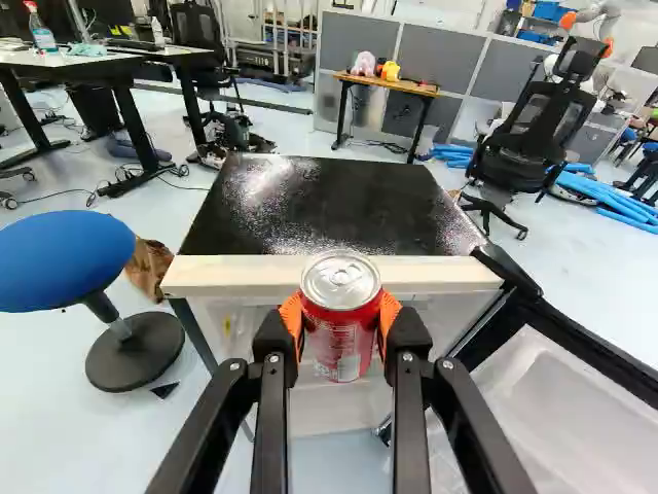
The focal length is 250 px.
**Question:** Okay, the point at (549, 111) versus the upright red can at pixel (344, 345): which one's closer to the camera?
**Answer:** the upright red can at pixel (344, 345)

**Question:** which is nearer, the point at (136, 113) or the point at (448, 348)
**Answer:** the point at (448, 348)

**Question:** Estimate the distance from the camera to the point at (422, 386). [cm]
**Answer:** 11 cm

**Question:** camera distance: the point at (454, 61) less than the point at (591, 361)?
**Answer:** nope

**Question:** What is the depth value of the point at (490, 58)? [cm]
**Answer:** 244 cm

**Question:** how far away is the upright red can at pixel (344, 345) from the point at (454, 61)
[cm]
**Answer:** 333 cm

